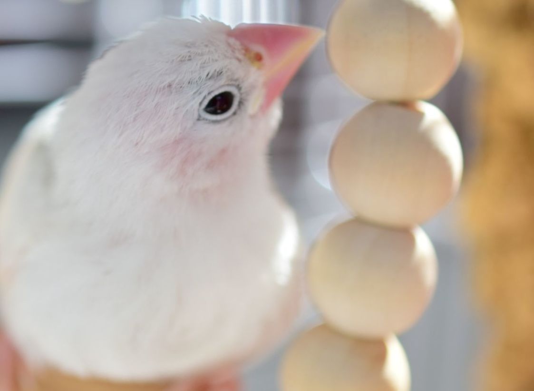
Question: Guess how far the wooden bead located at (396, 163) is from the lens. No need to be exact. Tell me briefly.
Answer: The depth is 10 centimeters.

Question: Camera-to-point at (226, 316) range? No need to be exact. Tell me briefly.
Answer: Its depth is about 12 centimeters.

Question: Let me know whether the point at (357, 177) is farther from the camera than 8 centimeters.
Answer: yes

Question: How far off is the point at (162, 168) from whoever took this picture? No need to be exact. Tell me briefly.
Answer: Around 12 centimeters.

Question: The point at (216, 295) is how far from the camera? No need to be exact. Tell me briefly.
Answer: 12 centimeters, roughly.

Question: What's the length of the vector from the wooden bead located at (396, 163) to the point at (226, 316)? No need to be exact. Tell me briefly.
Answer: About 3 centimeters, straight-line.

